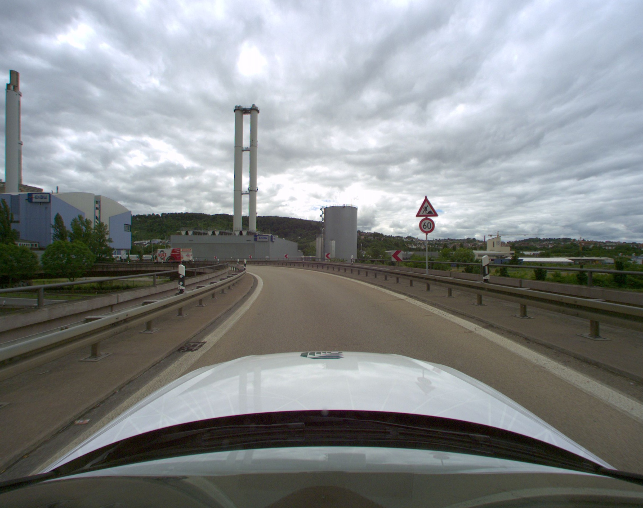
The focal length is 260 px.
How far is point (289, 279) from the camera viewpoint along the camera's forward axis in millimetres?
17224

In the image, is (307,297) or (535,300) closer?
(535,300)

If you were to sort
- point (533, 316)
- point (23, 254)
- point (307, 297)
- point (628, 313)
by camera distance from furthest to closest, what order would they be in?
1. point (23, 254)
2. point (307, 297)
3. point (533, 316)
4. point (628, 313)

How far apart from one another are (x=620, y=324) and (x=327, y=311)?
17.0 feet

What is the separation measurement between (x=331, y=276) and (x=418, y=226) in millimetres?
9127

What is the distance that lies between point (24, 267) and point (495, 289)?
7275 centimetres

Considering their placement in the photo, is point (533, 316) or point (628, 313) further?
point (533, 316)

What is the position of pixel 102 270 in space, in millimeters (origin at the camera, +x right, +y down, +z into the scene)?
(-44324, 3396, 51263)

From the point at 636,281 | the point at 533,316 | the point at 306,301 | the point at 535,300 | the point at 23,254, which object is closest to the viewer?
the point at 535,300

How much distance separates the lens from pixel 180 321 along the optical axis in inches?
234

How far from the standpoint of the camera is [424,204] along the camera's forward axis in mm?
9726

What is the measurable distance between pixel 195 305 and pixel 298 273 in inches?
554

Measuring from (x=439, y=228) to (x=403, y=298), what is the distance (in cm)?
266

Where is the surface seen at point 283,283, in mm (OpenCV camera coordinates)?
(-2202, 1670, 14684)

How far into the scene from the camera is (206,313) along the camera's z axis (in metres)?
6.90

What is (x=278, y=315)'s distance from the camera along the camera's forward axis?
6770mm

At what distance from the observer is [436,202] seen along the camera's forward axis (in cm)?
888

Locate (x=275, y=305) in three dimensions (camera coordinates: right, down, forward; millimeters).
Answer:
(-1454, 1608, 8106)

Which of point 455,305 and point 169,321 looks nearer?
point 169,321

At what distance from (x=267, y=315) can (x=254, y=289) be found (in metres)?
5.84

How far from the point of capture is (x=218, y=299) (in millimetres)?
8865

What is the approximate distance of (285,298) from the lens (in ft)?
30.7

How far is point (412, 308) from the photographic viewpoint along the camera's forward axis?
6.98 meters
